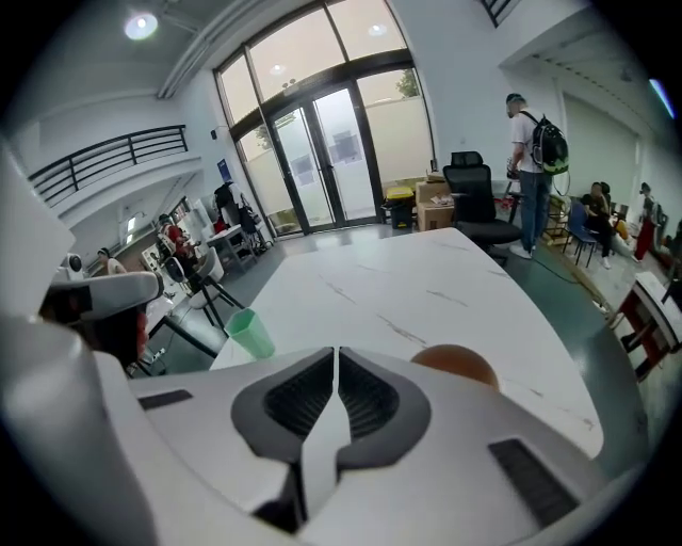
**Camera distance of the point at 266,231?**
Its depth is about 11.5 feet.

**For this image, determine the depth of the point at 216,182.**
The depth is 9.4 feet.

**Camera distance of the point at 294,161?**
The point at 294,161 sits about 8.5 feet away.

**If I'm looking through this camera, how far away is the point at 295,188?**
9.5 feet or so.

